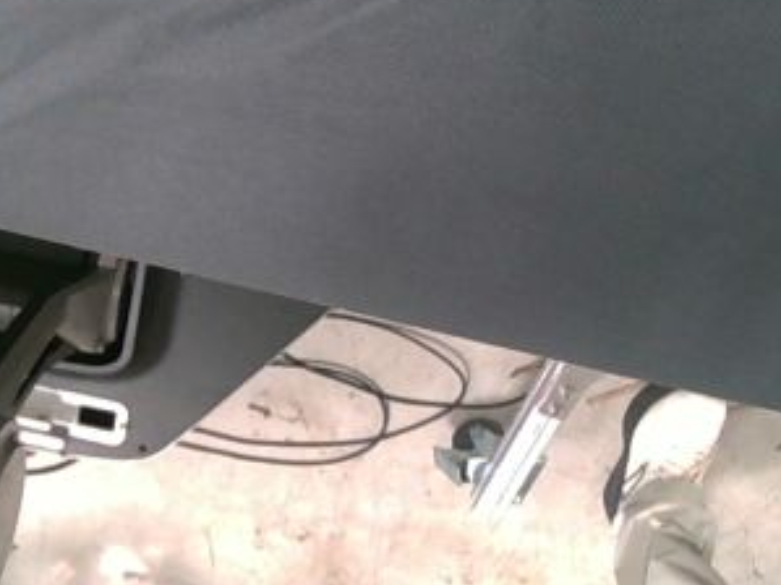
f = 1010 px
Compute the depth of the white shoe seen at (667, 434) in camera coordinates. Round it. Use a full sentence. The picture puts the white shoe seen at (667, 434) at a depth of 54 in.
